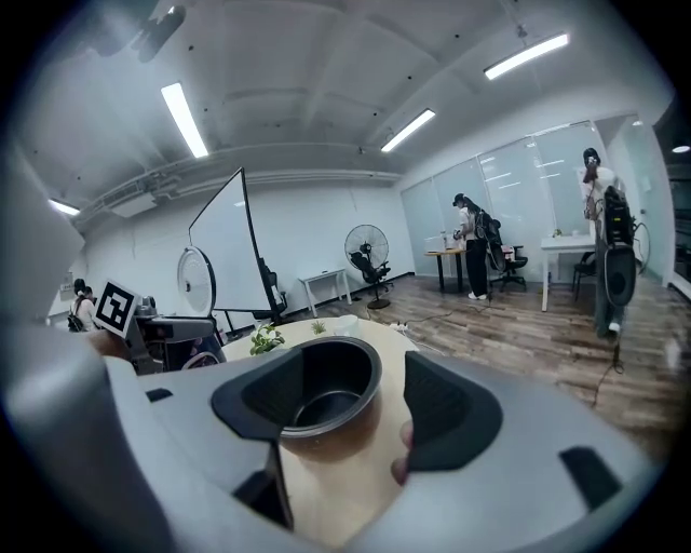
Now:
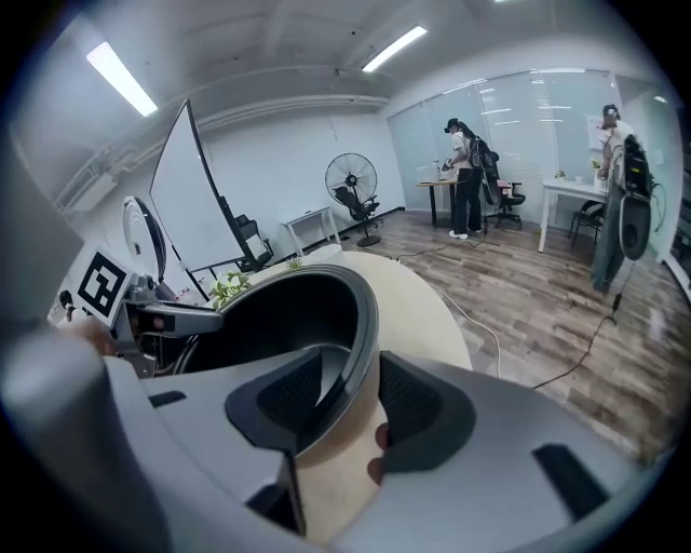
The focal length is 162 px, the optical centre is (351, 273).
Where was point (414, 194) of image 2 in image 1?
[422, 260]
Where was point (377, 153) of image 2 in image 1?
[390, 223]
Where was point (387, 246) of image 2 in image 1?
[395, 311]
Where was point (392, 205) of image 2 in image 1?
[402, 270]
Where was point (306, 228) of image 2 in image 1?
[320, 286]
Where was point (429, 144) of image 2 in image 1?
[437, 215]
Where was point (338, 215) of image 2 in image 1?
[352, 277]
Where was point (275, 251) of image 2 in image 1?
[289, 303]
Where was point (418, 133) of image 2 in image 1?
[427, 205]
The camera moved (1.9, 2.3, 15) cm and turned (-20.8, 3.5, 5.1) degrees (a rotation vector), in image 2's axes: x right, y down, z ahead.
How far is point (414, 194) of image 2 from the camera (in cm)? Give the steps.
In image 1: (422, 260)
Lens distortion: small
With the camera's turn undone = (422, 260) rotated by (20.8, -3.5, -5.1) degrees = (413, 191)
Disparity in y = 191 − 194 = -3 px, too small to triangulate
Depth ≈ 365.2 cm
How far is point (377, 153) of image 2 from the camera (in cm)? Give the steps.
In image 1: (390, 223)
Lens distortion: too large to triangulate
Depth ≈ 332.9 cm
